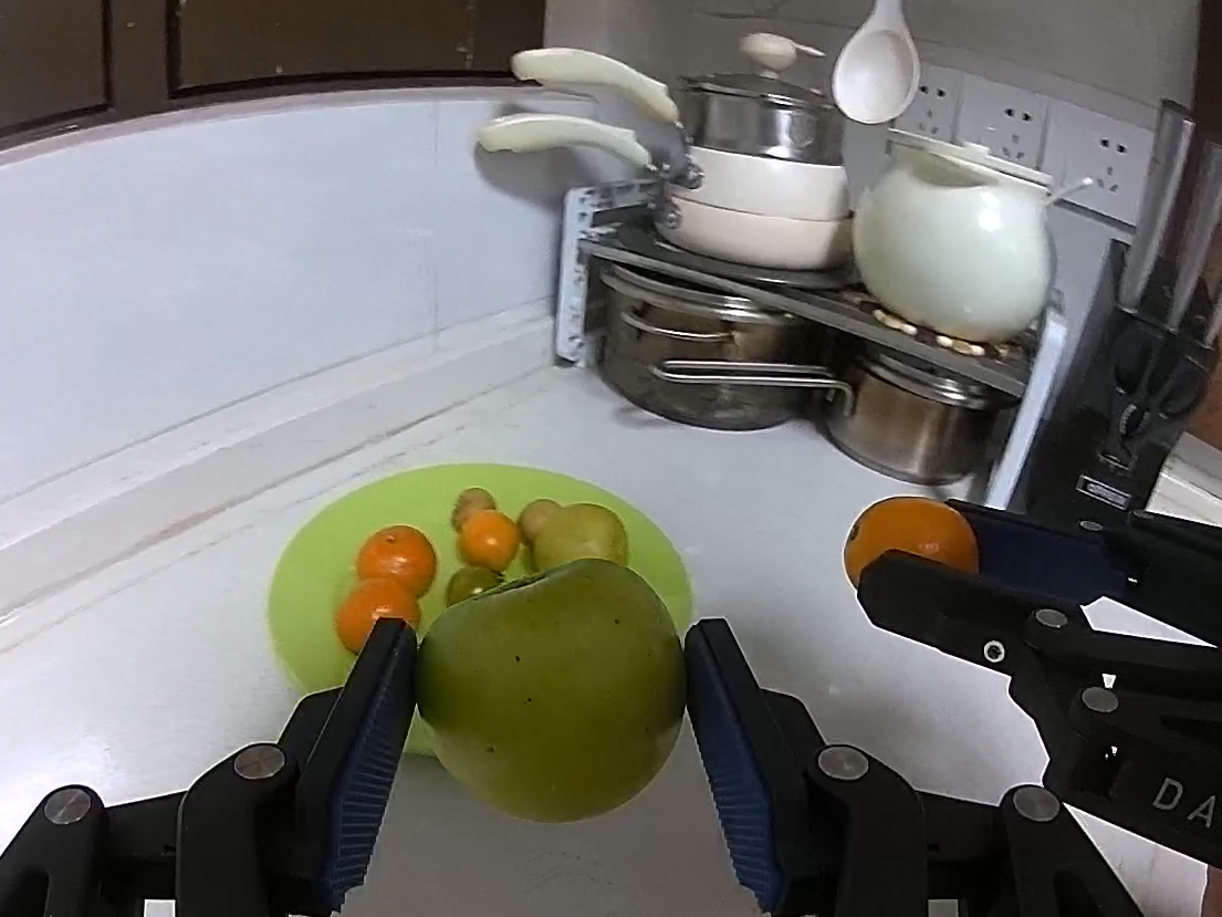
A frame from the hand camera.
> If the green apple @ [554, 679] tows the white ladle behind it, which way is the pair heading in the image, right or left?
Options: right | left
left
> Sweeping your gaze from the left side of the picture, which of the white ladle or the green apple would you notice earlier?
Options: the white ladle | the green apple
the green apple
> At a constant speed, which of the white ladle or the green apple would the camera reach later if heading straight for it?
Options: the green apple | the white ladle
the white ladle
